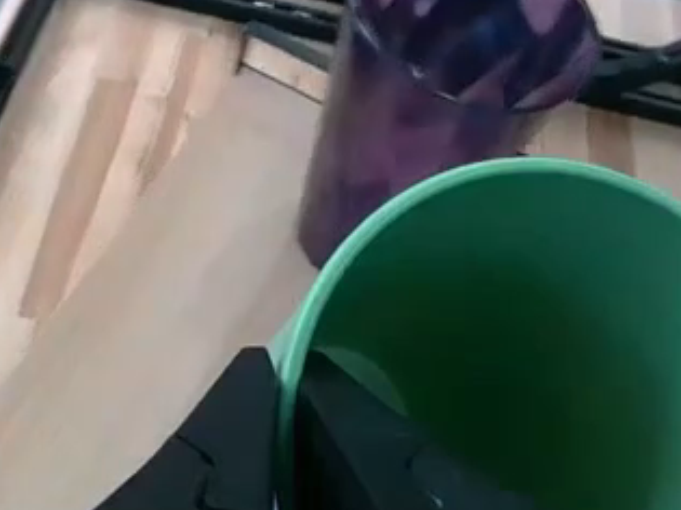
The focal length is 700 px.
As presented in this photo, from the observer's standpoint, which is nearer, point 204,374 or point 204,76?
point 204,374

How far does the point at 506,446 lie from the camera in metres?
0.161

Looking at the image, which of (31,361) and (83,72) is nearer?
(31,361)

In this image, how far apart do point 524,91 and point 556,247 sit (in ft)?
0.559

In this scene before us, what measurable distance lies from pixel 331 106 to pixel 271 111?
0.442 ft

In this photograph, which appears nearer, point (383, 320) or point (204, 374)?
point (383, 320)

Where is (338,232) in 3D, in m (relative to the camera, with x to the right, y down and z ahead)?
(-0.002, -0.011, 0.334)

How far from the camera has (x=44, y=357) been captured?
31.1 cm

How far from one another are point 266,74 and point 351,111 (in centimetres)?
17.3

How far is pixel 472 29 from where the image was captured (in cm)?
29.3

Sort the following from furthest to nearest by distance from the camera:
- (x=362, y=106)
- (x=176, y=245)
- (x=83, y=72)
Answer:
(x=83, y=72) → (x=176, y=245) → (x=362, y=106)

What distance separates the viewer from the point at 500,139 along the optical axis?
0.253 meters

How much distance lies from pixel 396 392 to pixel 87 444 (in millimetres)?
185

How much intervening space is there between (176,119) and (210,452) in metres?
0.581

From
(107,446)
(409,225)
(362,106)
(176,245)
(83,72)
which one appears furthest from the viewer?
(83,72)

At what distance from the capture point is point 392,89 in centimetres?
24.8

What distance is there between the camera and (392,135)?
0.860 feet

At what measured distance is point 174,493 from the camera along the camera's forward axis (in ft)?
0.199

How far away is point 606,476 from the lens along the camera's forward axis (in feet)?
0.471

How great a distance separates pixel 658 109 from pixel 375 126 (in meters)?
0.519

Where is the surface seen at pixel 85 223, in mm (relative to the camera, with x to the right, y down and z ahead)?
(-206, -25, 541)

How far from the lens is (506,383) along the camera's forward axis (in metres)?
0.158

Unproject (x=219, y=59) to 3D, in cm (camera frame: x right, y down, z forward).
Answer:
(-11.7, -18.7, 66.1)
